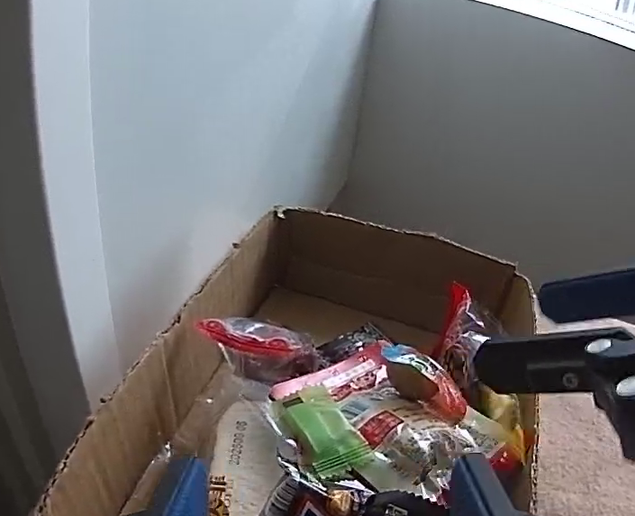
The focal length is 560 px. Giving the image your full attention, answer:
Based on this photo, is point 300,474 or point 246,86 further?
point 246,86

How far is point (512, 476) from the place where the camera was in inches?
8.21

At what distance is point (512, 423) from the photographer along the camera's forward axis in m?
0.23

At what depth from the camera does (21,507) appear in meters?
0.37

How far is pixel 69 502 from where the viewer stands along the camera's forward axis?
0.572 feet

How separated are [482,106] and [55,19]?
2.239ft

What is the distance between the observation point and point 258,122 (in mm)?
427

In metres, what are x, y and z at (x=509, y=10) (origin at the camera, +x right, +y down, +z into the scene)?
(0.259, -0.348, 0.681)

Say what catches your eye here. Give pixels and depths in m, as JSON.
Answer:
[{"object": "green wafer packet", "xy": [327, 436], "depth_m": 0.196}]

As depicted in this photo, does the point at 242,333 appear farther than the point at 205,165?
No

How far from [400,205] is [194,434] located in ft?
2.14

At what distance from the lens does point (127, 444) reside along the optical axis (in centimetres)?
21.6

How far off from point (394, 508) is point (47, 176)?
174mm

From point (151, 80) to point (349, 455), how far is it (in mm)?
199

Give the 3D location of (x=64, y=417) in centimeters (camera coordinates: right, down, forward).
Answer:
(-13.8, 8.3, 26.8)

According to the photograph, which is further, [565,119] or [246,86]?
[565,119]

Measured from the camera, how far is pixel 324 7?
19.95 inches

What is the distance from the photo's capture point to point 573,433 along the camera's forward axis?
0.29 metres
